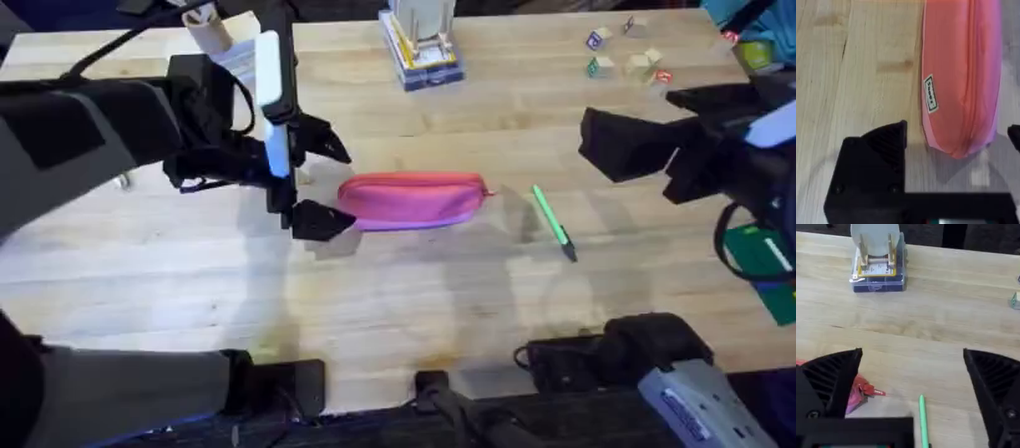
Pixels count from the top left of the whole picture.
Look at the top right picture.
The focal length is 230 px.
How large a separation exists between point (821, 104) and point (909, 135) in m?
0.11

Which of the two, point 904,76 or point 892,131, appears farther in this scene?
point 904,76

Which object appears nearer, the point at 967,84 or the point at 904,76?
the point at 967,84

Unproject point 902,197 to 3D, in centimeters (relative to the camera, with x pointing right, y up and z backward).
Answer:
(-0.2, -3.7, -9.8)

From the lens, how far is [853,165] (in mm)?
121

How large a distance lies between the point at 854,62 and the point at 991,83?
0.17m

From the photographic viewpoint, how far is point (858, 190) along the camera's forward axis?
104 millimetres

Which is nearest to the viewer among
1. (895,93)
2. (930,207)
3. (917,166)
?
(930,207)

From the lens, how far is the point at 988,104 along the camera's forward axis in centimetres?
18.5

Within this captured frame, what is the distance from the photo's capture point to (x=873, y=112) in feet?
0.89

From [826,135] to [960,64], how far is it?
0.17 meters

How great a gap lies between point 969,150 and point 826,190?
0.533 ft

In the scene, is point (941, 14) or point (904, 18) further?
point (904, 18)

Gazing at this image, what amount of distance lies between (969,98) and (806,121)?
0.19 m

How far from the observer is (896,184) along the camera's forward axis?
10.8 centimetres

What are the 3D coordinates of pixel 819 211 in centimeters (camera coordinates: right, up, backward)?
(-9.5, -10.8, -24.5)

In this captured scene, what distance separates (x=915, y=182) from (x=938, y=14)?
0.589ft

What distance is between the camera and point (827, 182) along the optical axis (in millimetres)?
252

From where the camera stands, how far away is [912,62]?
28.8 cm

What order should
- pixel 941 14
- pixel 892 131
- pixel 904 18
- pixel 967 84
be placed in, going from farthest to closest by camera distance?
pixel 904 18
pixel 941 14
pixel 967 84
pixel 892 131

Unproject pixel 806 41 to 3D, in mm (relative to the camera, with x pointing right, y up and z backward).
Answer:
(-132, 92, -298)

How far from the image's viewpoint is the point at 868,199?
9.8 centimetres

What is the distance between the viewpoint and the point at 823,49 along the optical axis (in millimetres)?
294
